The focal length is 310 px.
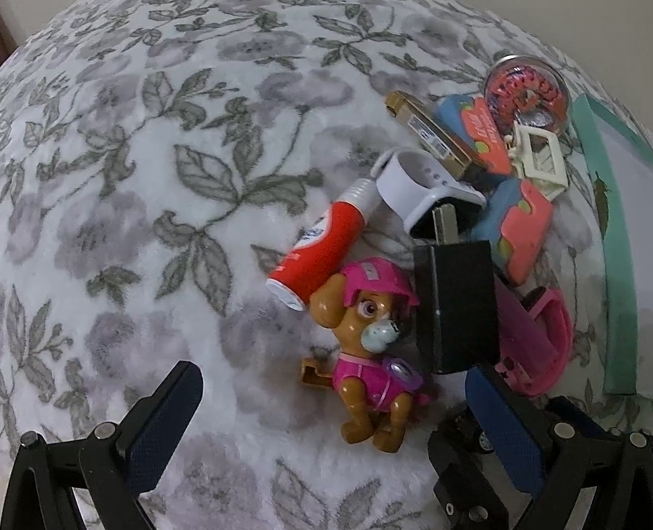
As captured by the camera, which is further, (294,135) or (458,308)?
(294,135)

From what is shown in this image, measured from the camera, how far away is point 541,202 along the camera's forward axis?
160mm

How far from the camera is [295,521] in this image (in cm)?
11.5

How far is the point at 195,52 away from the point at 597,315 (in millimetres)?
385

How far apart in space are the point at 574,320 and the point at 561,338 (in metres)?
0.033

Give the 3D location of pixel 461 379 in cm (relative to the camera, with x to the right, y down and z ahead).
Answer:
(7.1, 6.0, 14.4)

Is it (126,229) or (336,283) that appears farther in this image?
(126,229)

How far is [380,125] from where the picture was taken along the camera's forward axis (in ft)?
0.624

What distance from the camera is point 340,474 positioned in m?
0.126

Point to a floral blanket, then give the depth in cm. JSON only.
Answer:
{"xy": [105, 180], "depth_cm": 16.3}

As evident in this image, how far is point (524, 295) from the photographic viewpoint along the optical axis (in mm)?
162

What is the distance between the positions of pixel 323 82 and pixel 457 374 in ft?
0.686

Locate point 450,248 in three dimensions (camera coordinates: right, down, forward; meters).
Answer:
(0.050, -0.007, 0.118)

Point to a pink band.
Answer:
(546, 343)

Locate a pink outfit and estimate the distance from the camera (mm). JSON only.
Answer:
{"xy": [367, 378], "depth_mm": 119}

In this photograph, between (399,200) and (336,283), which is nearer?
(336,283)

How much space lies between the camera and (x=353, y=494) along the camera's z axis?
0.122 m

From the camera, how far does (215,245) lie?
0.511ft

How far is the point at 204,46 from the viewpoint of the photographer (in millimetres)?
210

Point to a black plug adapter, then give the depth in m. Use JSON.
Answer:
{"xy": [454, 302], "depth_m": 0.114}

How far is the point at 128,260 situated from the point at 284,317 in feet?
0.309

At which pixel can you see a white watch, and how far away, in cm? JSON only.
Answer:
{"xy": [424, 185], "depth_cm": 15.0}
